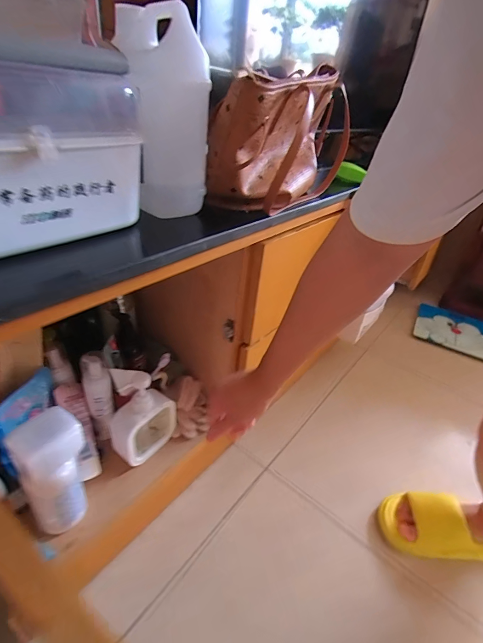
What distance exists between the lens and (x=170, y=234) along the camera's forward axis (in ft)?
1.556

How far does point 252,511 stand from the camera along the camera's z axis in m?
0.736

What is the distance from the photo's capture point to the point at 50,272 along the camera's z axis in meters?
0.364

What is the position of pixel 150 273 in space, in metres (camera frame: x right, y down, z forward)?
(-0.099, -0.053, 0.375)

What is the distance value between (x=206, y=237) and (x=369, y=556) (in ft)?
2.292

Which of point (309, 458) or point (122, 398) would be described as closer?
point (122, 398)

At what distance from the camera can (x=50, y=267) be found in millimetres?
362

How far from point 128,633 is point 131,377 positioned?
38.7cm

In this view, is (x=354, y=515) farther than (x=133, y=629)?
Yes

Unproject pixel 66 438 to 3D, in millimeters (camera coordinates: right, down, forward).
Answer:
(-239, 158, 482)

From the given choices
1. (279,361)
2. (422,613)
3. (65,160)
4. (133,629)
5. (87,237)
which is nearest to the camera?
(65,160)

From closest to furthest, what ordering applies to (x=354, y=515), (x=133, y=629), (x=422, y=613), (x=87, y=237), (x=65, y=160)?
(x=65, y=160) → (x=87, y=237) → (x=133, y=629) → (x=422, y=613) → (x=354, y=515)

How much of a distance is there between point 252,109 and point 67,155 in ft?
0.712

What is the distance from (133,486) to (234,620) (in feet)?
0.910

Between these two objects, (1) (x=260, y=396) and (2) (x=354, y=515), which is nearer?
(1) (x=260, y=396)

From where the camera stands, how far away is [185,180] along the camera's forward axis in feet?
1.847

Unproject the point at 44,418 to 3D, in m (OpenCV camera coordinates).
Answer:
(-0.270, 0.131, 0.483)

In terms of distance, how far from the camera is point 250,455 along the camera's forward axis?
83.2 cm

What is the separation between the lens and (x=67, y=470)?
1.645 feet

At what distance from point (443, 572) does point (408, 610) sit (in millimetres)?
103

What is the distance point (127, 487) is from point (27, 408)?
0.219m

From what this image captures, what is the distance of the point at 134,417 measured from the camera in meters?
0.606

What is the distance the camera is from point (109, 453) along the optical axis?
65.1cm
